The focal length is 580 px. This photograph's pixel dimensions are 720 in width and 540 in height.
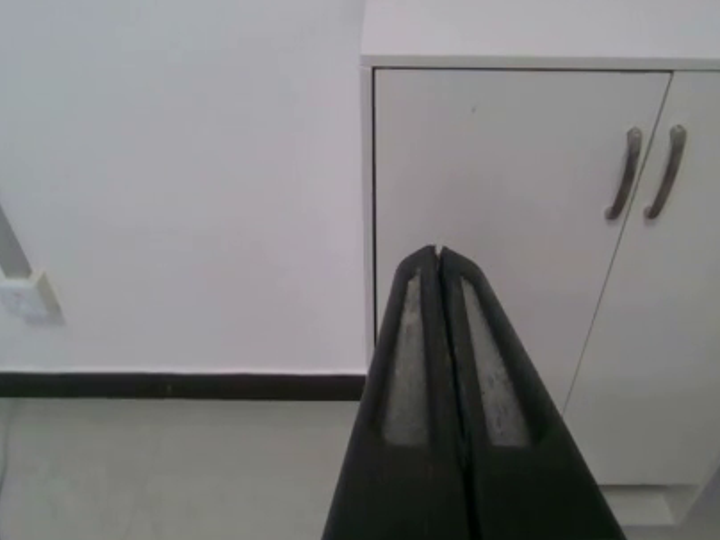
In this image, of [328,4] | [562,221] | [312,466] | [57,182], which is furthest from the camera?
[312,466]

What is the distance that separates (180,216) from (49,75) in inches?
9.88

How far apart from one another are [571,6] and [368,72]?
0.859 ft

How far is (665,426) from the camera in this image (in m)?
0.780

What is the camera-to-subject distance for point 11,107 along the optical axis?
0.825 metres

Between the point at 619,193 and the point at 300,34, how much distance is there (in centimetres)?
44.2

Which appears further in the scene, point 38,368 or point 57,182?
point 38,368

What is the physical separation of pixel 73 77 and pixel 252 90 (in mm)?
231

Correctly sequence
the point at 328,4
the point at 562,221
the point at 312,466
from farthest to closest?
the point at 312,466, the point at 328,4, the point at 562,221

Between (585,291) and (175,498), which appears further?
(175,498)

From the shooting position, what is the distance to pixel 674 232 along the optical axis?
57.5 centimetres

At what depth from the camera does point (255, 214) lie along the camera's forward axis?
0.916m

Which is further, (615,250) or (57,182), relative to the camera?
(57,182)

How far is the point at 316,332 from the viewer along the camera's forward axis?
1.076m

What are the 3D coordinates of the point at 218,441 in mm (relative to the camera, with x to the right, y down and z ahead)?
(-268, 326, 1116)

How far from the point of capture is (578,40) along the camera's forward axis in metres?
0.500

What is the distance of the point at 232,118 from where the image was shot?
0.820 meters

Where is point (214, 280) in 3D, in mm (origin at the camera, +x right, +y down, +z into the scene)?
(-244, 19, 1005)

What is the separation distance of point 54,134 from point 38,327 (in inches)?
15.96

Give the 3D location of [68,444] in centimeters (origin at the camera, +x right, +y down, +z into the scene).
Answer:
(-55.0, 33.1, 112.3)

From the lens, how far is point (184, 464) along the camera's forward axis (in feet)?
3.546

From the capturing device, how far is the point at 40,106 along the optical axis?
0.821 m

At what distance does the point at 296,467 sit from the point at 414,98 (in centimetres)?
78.7
